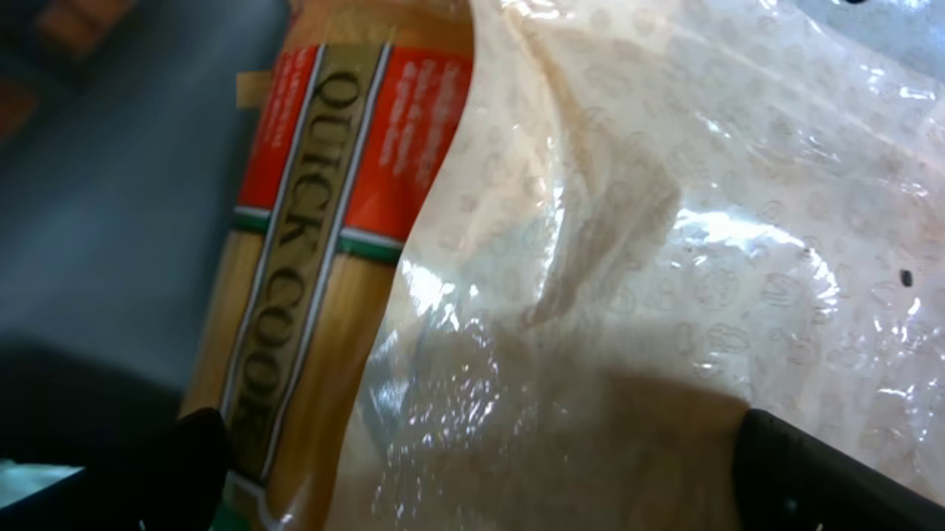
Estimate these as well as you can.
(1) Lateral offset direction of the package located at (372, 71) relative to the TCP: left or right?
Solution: Left, I think.
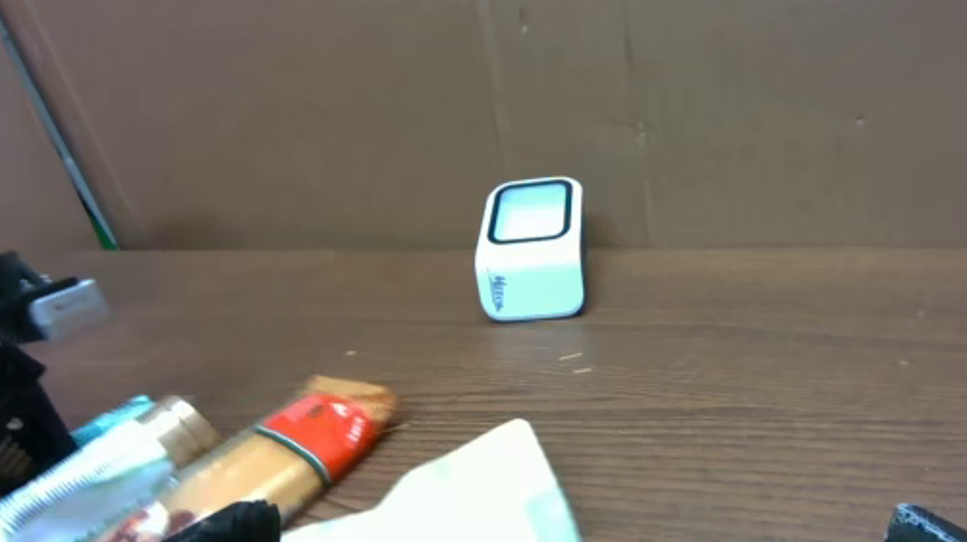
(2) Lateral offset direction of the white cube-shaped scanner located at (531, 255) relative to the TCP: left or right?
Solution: Left, I think.
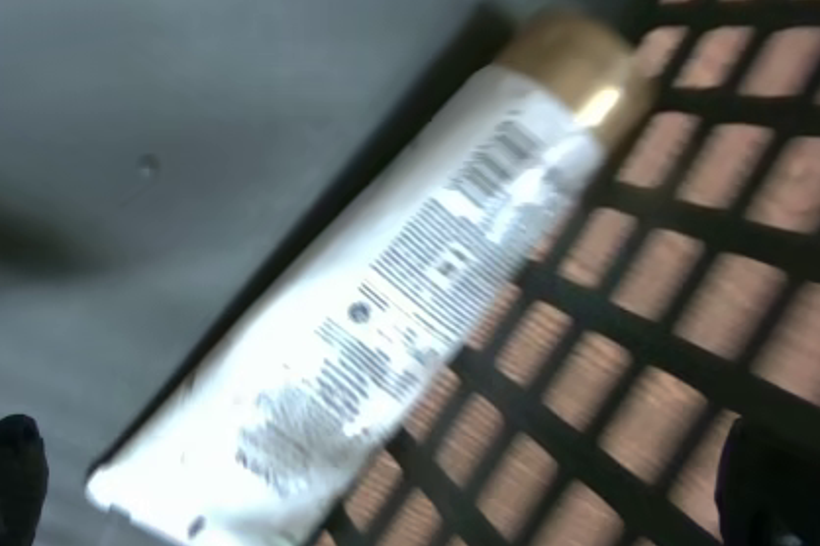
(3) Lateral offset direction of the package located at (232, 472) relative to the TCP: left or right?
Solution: Left, I think.
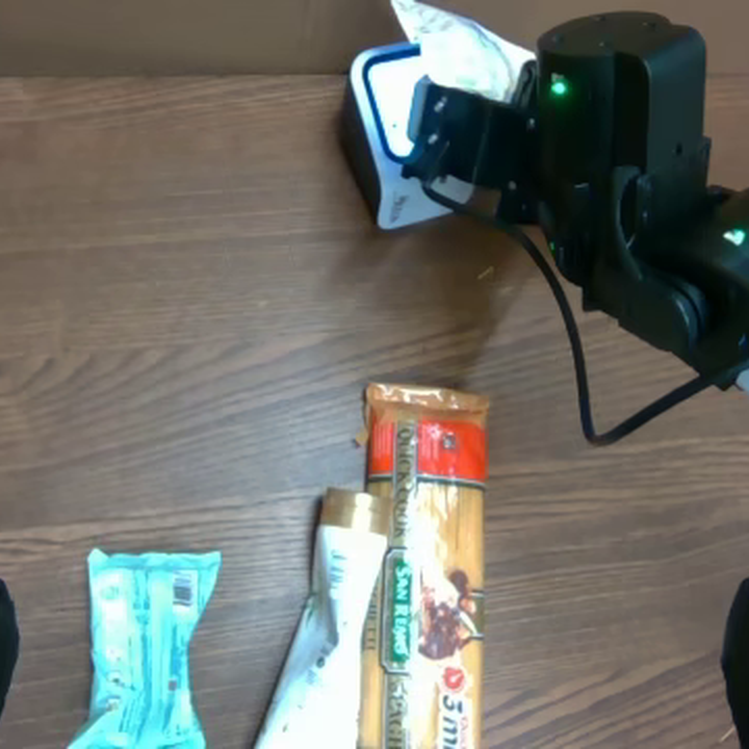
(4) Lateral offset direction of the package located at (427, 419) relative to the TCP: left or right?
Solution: Right, I think.
